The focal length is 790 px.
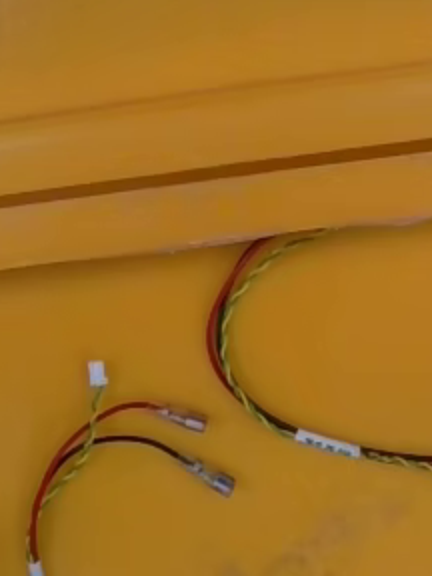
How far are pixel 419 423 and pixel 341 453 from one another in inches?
1.14

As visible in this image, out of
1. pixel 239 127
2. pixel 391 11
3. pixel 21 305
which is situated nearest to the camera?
pixel 239 127

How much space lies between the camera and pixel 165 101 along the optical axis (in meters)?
0.249

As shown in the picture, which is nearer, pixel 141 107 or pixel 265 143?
pixel 265 143

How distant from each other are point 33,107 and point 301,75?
8.5 centimetres

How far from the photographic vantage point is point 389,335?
0.866 ft

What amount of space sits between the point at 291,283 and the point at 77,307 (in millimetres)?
72

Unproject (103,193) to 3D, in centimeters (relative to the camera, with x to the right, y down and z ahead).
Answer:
(-2.7, -2.3, 19.6)

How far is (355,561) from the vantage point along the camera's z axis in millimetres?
282

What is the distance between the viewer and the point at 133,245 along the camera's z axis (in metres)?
0.197

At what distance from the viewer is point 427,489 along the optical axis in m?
0.275

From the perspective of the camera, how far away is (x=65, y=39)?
0.250 metres

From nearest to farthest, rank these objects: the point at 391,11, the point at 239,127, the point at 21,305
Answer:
the point at 239,127 < the point at 391,11 < the point at 21,305

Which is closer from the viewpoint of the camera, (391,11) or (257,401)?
(391,11)

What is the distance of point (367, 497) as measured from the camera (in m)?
0.276

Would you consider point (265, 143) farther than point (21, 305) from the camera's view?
No

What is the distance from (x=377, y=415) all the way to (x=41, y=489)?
12.2 centimetres

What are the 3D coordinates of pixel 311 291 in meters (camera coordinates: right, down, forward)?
(0.032, 0.001, 0.262)

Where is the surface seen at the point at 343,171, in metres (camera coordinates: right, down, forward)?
(0.031, -0.028, 0.192)

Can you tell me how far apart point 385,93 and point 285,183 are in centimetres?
3.1

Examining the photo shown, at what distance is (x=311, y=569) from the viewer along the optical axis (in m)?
0.283

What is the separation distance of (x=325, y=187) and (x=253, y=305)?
0.258ft

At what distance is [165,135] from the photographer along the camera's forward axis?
19.3cm
